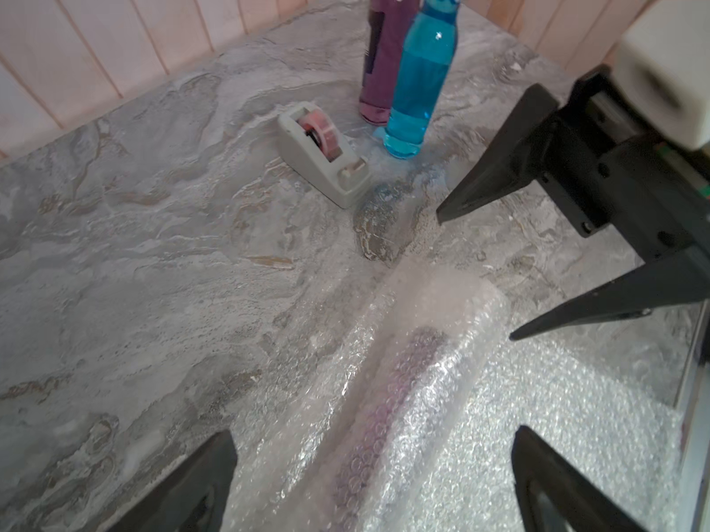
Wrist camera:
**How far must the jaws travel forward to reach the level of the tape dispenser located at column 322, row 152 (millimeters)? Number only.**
286

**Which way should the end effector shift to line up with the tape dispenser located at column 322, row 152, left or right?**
left

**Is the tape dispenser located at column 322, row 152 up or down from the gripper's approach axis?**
up

